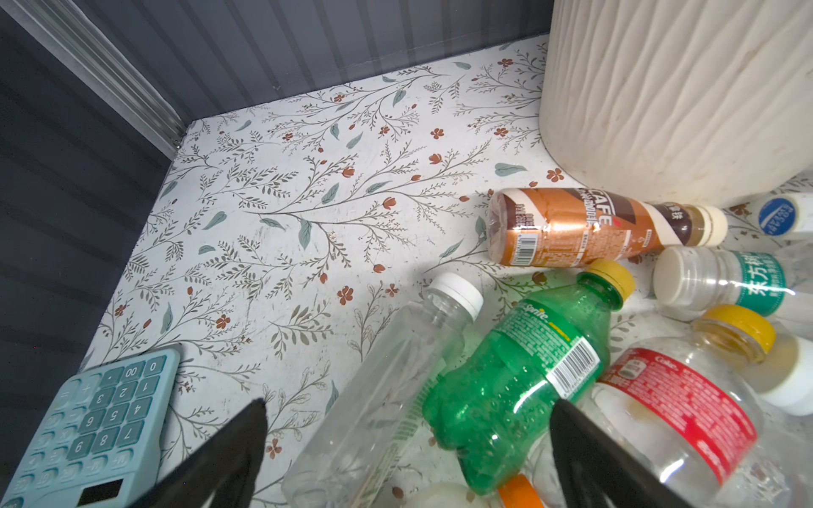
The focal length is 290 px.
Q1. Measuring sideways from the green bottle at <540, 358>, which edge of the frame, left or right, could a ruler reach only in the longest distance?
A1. left

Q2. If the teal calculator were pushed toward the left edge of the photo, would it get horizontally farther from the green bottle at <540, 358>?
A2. yes

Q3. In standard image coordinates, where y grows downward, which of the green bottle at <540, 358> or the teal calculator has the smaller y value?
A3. the green bottle

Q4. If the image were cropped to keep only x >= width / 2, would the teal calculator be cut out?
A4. yes

